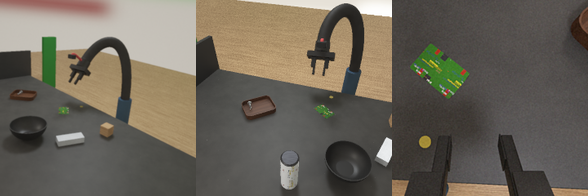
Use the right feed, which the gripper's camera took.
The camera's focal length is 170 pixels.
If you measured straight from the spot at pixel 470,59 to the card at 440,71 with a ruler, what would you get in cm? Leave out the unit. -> 5.4
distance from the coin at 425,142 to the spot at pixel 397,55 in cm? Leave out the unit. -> 15.1
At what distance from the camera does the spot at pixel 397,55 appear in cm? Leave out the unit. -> 26.9
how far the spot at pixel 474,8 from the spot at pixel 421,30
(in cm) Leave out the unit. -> 9.7
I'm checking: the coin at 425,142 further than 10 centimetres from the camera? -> Yes
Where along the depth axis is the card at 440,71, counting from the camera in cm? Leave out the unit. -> 27.0
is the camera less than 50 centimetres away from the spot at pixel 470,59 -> Yes
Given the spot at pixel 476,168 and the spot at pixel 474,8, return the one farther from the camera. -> spot at pixel 474,8
